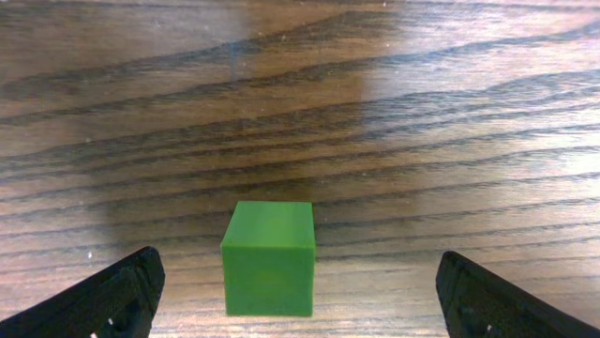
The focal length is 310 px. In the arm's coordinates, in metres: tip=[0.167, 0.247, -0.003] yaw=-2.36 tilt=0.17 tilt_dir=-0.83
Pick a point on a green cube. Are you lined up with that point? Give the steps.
Green cube: pixel (269, 258)
Going straight down, the gripper lands at: (299, 266)
Offset right in the image ~ -0.009 m
Offset up in the image ~ 0.011 m
Image right, in the arm's axes = (cos(yaw), sin(yaw)) = (cos(-2.36), sin(-2.36)) = (-0.710, -0.704)
Image up, in the arm's axes = (-sin(yaw), cos(yaw)) = (0.704, -0.710)
Move = offset right * image right + offset up * image up = -0.009 * (-0.710, -0.704) + 0.011 * (0.704, -0.710) = (0.014, -0.001) m
Target = tip + move = (0.167, 0.247) + (0.014, -0.001) = (0.181, 0.246) m
Distance to move = sqrt(0.014**2 + (-0.001)**2) = 0.014 m
Lined up (within 0.02 m)? 0.014 < 0.02, so yes
